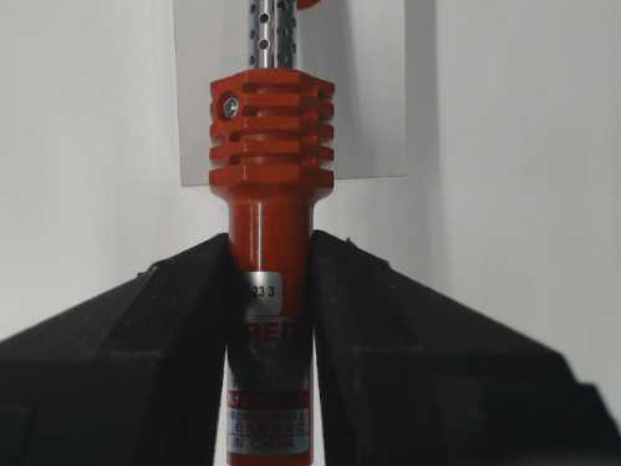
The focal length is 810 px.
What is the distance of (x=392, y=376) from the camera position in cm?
7.8

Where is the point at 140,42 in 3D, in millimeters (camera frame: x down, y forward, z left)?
(-47, 200, 42)

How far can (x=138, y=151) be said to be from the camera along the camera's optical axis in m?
0.202

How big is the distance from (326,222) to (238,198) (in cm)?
6.4

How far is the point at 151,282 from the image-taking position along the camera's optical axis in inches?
4.45

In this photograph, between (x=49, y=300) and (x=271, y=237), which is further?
(x=49, y=300)

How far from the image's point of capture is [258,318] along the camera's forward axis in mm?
146

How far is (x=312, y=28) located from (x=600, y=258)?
0.336 ft

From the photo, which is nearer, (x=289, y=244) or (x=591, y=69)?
(x=289, y=244)

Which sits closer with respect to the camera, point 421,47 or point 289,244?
point 289,244

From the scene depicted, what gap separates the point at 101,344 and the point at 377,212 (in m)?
0.136

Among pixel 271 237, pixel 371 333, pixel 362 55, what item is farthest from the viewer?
pixel 362 55

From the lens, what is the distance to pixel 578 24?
218 millimetres

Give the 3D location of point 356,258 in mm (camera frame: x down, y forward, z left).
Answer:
(4, 128, -7)

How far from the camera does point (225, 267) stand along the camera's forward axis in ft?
0.469

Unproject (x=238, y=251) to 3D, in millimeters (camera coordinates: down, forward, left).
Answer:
(3, 150, 13)

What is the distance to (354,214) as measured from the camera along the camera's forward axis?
0.698 feet

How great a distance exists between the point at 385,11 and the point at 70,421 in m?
0.150

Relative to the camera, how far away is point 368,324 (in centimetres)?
9.4

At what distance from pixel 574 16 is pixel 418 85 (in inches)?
1.81

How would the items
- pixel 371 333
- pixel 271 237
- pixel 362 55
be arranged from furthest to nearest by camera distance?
1. pixel 362 55
2. pixel 271 237
3. pixel 371 333

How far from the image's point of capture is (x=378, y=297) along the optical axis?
105 mm

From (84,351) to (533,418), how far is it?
4.5cm
